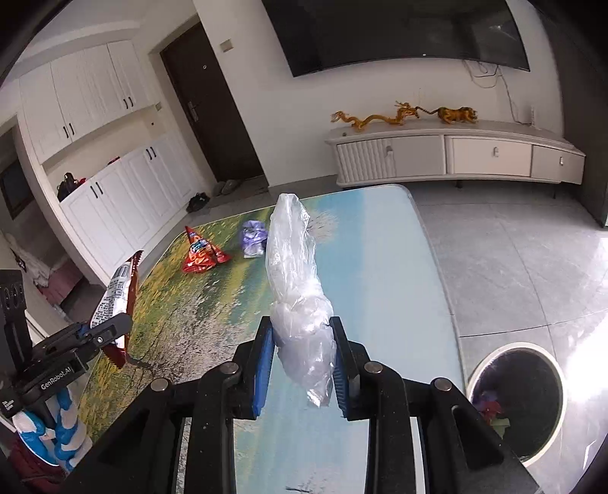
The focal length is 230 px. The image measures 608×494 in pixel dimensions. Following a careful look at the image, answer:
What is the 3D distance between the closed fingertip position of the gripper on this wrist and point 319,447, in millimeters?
117

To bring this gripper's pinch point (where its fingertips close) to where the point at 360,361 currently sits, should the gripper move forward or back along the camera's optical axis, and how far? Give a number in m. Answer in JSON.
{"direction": "back", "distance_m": 0.046}

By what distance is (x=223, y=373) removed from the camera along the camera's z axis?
7.5 cm

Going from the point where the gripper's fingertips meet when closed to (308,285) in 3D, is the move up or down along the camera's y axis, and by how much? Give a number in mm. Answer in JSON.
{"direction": "up", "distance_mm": 26}

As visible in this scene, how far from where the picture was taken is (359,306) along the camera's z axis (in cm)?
24.6

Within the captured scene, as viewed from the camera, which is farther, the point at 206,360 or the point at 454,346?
the point at 206,360

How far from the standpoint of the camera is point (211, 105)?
6.091 feet

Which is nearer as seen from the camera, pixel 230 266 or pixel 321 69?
pixel 230 266

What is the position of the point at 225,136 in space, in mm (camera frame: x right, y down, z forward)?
(-776, -1336, 2092)

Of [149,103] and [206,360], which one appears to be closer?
[206,360]

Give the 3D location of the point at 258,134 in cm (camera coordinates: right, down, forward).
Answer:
(-29.2, -92.3, 145.2)

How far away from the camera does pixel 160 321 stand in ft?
1.109

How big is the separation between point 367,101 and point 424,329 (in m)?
1.380

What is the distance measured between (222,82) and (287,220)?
2.426 metres

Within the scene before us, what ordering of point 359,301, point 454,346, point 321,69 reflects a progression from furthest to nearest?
point 321,69
point 359,301
point 454,346

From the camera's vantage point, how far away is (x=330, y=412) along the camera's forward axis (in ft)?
0.563

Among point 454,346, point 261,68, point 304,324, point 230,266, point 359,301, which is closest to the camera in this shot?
point 304,324

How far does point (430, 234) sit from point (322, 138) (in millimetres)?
910

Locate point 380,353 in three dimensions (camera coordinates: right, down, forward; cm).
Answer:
(7.5, 8.3, 19.9)

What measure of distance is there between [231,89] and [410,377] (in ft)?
5.865

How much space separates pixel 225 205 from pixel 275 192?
24.14 inches

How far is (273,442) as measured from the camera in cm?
16.2

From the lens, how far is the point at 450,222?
3.116 ft

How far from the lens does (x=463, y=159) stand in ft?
3.045

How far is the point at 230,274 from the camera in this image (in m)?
0.369

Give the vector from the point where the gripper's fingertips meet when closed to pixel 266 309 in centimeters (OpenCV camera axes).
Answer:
(-4.4, 1.9, 15.8)

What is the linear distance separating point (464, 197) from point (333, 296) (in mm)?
1268
